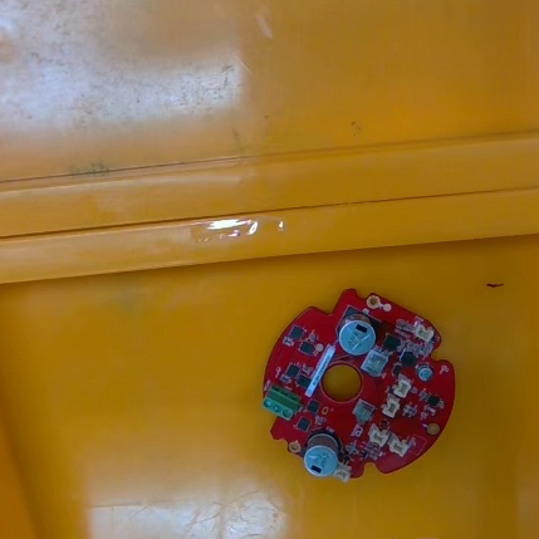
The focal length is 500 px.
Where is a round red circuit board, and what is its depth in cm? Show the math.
Pixel: (400, 402)
Opposite edges: (314, 472), (401, 306)
Size in the image = √((401 - 314)² + (472 - 306)²) = 187 px
Actual size ≈ 8.8 cm
Depth = focal length · actual size / size in the image = 500 · 8.8 / 187 = 23.5 cm
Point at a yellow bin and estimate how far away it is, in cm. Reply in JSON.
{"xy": [462, 103], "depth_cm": 21.3}
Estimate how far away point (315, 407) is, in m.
0.246
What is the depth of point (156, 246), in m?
0.165
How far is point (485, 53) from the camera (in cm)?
20.7
